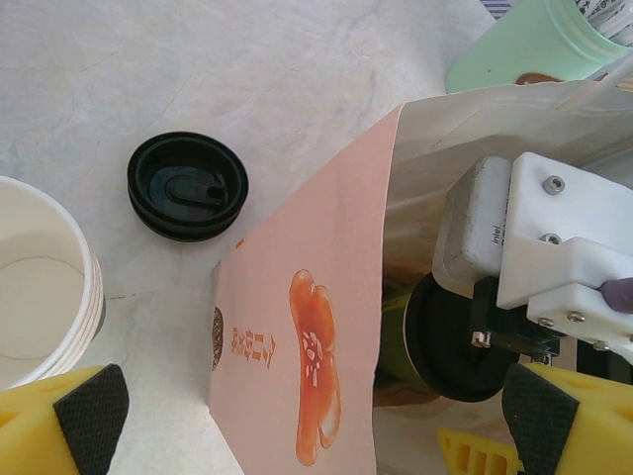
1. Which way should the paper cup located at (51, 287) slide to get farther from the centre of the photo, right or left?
left
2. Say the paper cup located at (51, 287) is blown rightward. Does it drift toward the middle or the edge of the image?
the middle
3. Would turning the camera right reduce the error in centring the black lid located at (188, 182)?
no
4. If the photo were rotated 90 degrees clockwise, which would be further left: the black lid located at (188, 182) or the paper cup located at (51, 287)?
the paper cup
